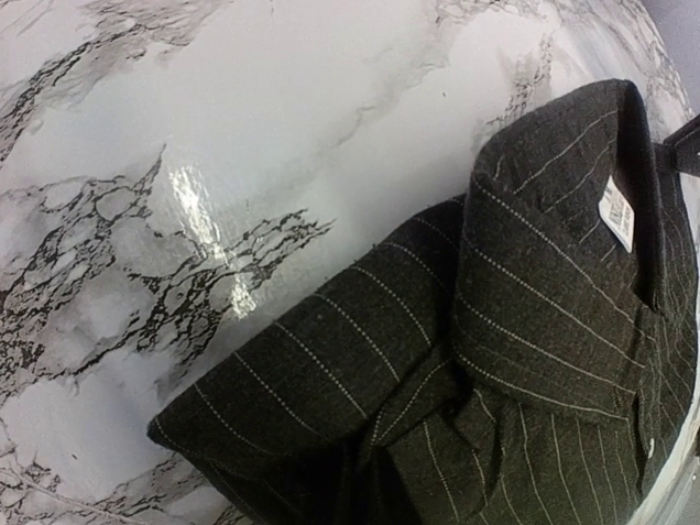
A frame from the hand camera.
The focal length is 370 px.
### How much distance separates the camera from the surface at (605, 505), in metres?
0.121

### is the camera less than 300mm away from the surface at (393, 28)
Yes.

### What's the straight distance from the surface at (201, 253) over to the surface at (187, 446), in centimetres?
5.5

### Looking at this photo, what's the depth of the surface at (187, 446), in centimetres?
7.0

